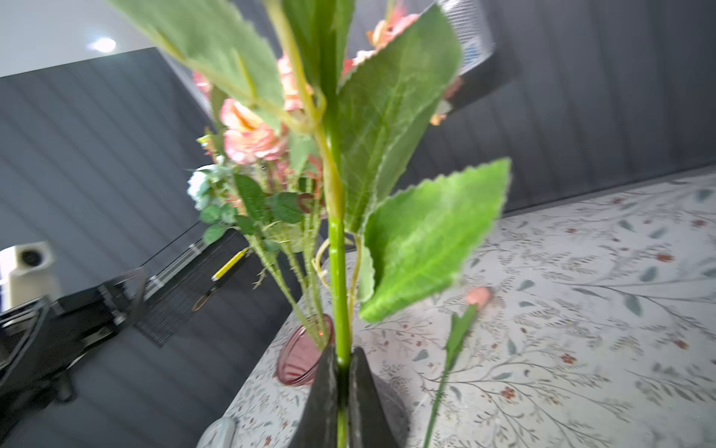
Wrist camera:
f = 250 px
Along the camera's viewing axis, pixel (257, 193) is 248 mm out.
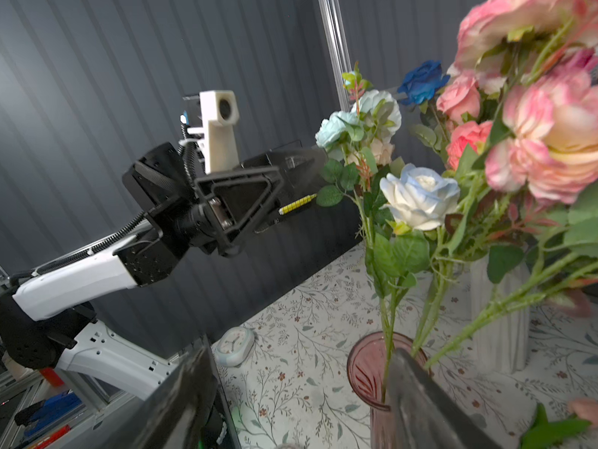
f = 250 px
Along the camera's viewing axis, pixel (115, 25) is 548 mm out.
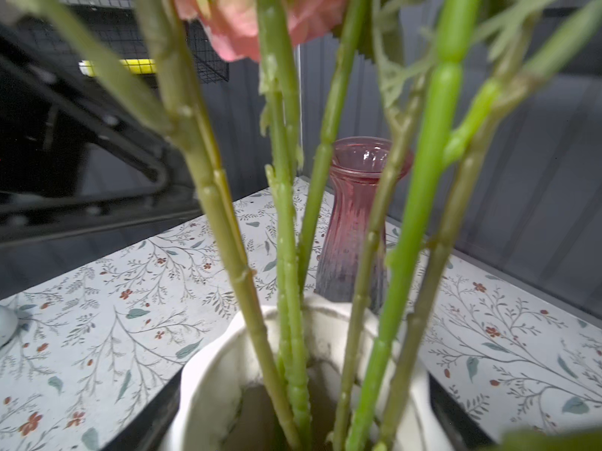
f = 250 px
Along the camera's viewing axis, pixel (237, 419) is 66 mm out.
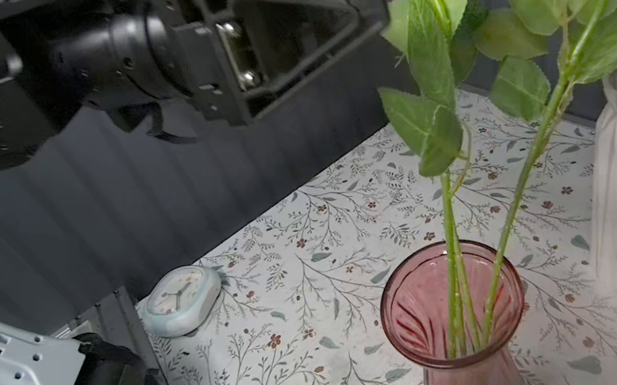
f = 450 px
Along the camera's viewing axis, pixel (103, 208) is 768 mm out.
